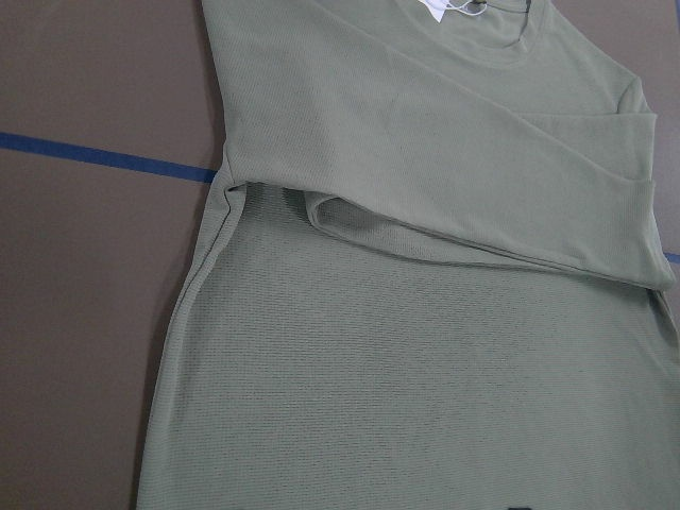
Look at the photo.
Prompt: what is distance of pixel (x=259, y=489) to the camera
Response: About 0.313 m

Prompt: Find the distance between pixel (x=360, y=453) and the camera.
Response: About 0.347 m

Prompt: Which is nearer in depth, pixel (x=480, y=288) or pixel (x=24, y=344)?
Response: Pixel (x=24, y=344)

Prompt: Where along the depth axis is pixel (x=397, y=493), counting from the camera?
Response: About 0.354 m

